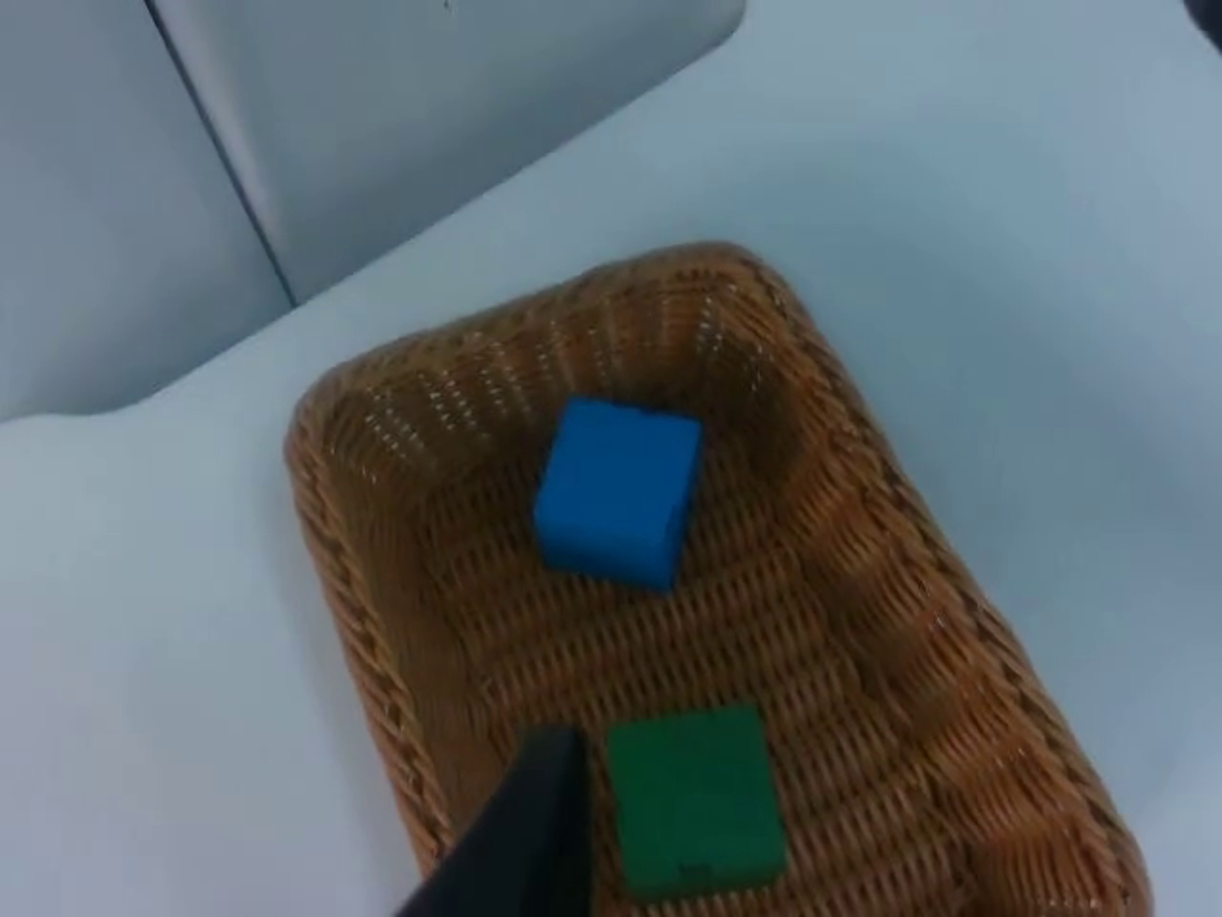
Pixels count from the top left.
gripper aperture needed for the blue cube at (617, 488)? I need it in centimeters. Somewhere near 5.2 centimeters.
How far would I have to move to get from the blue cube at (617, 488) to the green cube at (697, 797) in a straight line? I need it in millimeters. Close to 108 millimeters.
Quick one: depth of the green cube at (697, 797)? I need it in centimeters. Roughly 35.8 centimeters.
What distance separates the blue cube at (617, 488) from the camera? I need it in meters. 0.406 meters.
